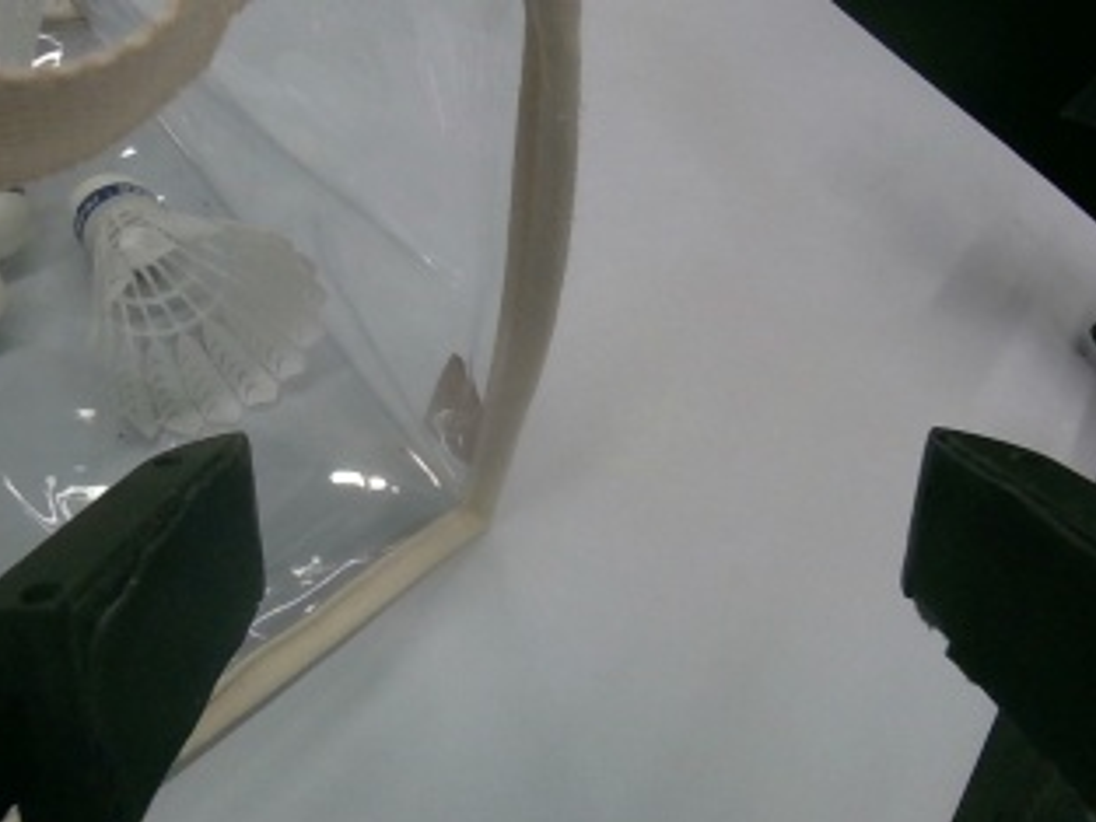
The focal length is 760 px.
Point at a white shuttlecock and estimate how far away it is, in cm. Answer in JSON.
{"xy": [204, 288], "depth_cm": 21.2}
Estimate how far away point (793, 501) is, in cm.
28.7
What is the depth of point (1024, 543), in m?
0.07
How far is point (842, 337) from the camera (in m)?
0.35
